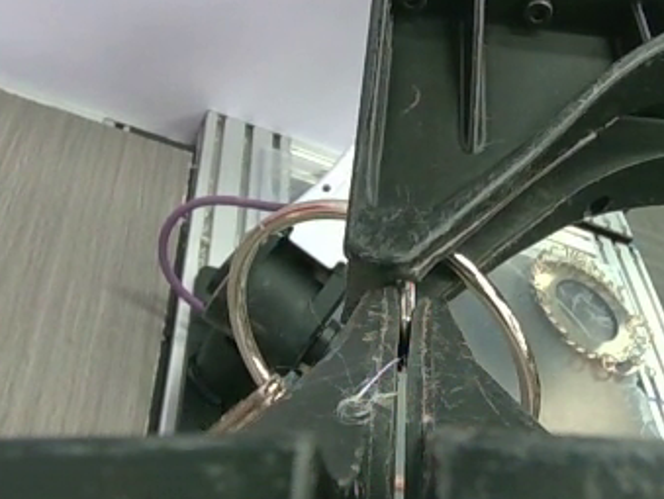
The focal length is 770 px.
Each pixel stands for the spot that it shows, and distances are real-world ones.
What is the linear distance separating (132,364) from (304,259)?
0.539 ft

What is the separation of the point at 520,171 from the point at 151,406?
0.45m

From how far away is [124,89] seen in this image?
75.8 cm

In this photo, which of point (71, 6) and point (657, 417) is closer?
point (71, 6)

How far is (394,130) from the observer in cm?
15.4

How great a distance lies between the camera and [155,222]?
66.2 centimetres

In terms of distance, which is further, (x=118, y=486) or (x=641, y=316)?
(x=641, y=316)

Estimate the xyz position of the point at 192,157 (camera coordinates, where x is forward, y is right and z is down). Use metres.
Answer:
(0.748, -0.132, -0.088)

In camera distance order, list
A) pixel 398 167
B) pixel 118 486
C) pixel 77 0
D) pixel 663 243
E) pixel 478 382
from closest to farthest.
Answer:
pixel 118 486 < pixel 478 382 < pixel 398 167 < pixel 77 0 < pixel 663 243

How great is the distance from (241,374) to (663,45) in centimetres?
41.3

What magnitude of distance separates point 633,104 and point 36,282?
49.8cm

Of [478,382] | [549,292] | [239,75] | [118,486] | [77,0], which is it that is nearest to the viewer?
[118,486]

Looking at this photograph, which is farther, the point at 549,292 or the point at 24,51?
the point at 549,292

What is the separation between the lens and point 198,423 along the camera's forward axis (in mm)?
544

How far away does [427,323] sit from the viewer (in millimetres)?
122

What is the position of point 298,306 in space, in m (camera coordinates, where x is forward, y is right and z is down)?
(0.472, -0.019, 0.034)

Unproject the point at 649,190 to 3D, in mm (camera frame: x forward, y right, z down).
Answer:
(196, 84, -15)

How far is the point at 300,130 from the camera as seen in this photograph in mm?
811

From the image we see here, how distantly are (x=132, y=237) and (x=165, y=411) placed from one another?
6.34 inches

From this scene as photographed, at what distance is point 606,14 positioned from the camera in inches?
6.77

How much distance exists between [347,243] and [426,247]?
14mm

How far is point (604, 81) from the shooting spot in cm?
15.4

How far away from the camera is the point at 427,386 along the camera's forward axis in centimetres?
9.6
